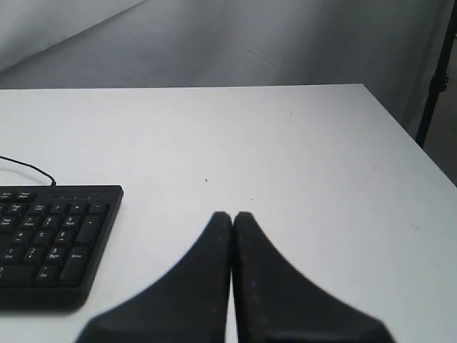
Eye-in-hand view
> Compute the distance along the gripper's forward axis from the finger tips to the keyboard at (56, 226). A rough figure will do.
19 cm.
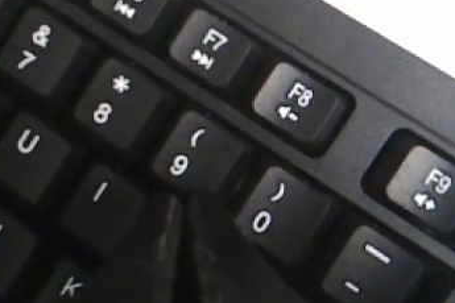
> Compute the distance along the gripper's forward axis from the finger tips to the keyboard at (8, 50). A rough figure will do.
3 cm.
